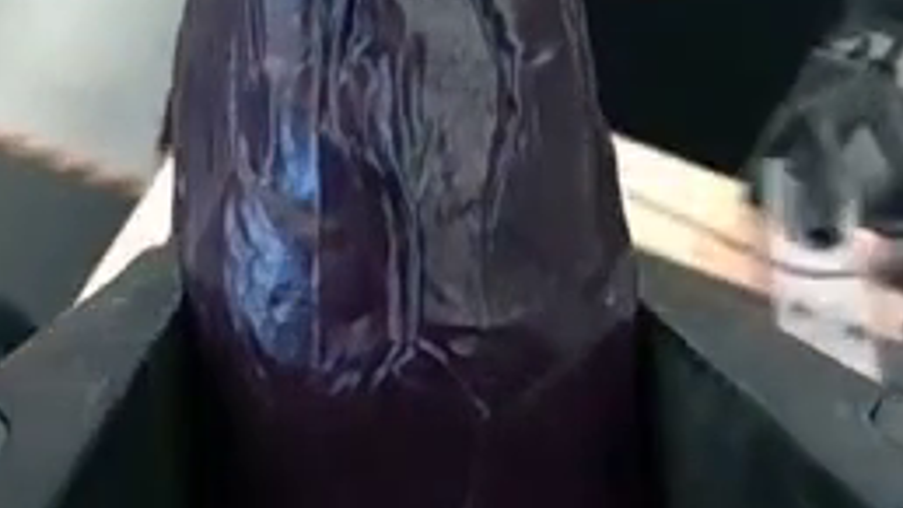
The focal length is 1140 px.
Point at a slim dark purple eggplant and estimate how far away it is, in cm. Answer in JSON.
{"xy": [400, 194], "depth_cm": 8.2}
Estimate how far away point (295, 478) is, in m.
0.083
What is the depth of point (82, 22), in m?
2.039
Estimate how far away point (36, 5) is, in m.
2.056
